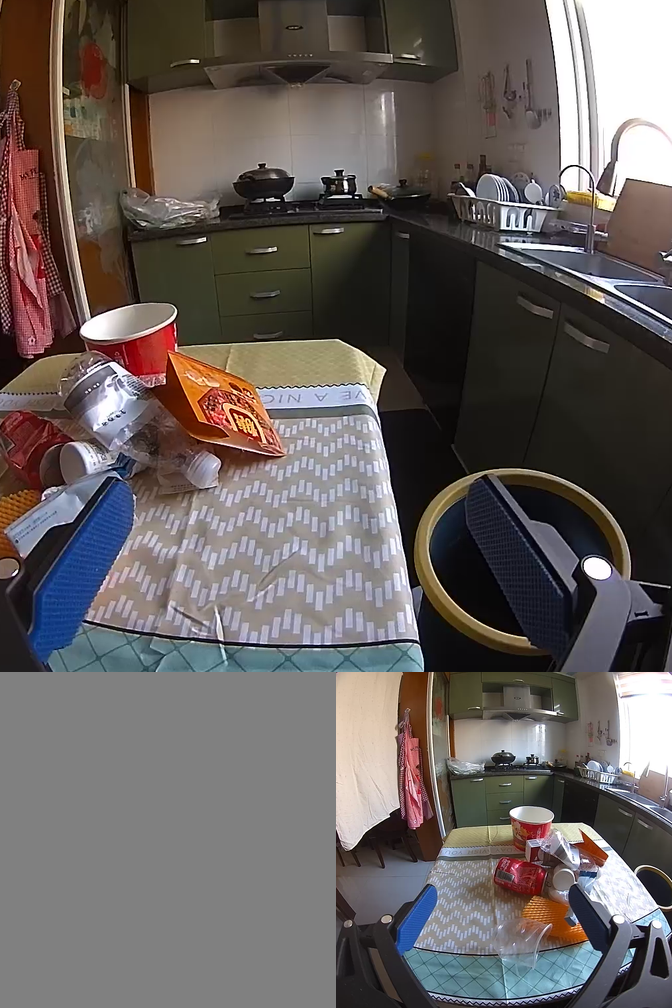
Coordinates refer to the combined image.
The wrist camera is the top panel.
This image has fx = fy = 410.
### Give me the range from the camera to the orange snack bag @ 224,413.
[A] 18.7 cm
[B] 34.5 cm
B

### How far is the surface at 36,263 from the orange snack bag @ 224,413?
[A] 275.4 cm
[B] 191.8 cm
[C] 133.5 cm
C

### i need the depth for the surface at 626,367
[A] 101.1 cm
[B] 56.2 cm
B

